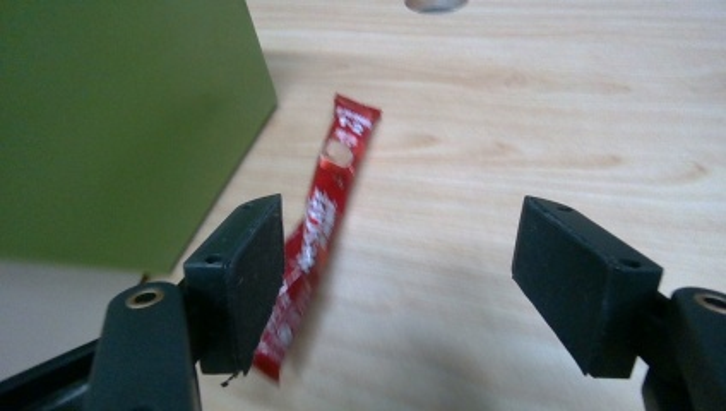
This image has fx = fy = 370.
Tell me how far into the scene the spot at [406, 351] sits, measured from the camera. 0.128 metres.
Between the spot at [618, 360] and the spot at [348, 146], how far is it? 0.146 metres.
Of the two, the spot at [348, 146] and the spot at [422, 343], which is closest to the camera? The spot at [422, 343].
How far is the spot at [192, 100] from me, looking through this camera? 0.154 metres.
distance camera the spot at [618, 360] 0.070 metres.
